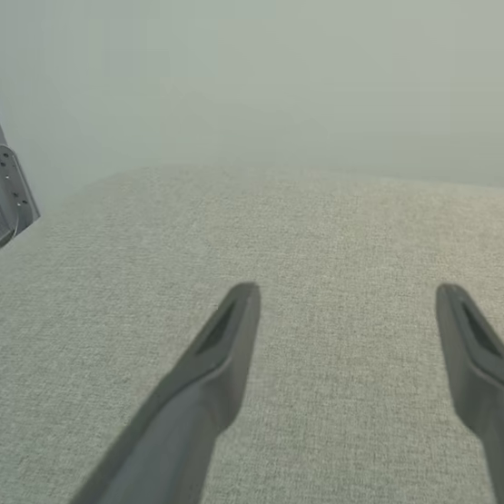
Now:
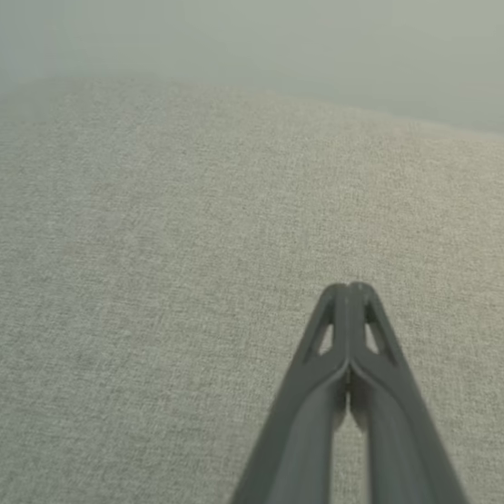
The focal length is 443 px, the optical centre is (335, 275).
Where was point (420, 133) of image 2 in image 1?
[451, 202]
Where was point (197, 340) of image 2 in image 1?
[260, 433]
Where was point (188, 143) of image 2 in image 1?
[239, 236]
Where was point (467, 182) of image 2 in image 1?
[501, 250]
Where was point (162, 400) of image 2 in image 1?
[233, 495]
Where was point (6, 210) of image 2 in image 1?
[87, 314]
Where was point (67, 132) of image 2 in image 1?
[133, 233]
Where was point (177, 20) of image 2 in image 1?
[219, 107]
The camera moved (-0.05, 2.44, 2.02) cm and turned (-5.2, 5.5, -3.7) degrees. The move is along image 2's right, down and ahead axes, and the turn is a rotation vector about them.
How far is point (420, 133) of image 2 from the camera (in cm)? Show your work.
In image 1: (451, 202)
Lens distortion: small
With the camera's turn undone = (451, 202) rotated by (5.2, -5.5, 3.7) degrees = (414, 168)
Disparity in y = 168 - 133 = 35 px
Pixels from centre = 168 - 275 = -107 px
Depth = (focal length * move down - pixels from centre * move ahead) / disparity = (443 * 2.44 - (-107) * 2.02) / 35 = (1080.92 - (-216.14)) / 35 = 1297.06 / 35 = 37.1 cm
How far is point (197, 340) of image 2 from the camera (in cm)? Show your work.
In image 1: (260, 433)
Lens distortion: small
With the camera's turn undone = (260, 433) rotated by (5.2, -5.5, 3.7) degrees = (209, 385)
Disparity in y = 385 - 340 = 45 px
Pixels from centre = 385 - 275 = 110 px
Depth = (focal length * move down - pixels from centre * move ahead) / disparity = (443 * 2.44 - 110 * 2.02) / 45 = (1080.92 - 222.2) / 45 = 858.72 / 45 = 19.1 cm
